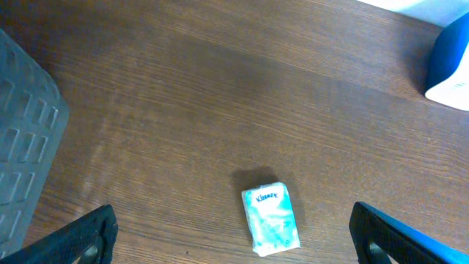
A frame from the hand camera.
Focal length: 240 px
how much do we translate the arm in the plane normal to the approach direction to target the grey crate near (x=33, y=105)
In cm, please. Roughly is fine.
18 centimeters to the left and 0 centimeters up, then it's aligned.
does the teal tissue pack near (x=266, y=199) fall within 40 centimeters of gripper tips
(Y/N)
Y
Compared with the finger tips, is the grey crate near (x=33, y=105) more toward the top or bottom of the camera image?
The grey crate near (x=33, y=105) is closer to the top edge than the finger tips.
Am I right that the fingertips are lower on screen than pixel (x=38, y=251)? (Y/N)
N.
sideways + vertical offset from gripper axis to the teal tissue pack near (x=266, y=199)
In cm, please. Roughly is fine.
Aligning the claw with the teal tissue pack near (x=266, y=199) in the gripper's frame takes 4 centimeters to the right and 12 centimeters down.
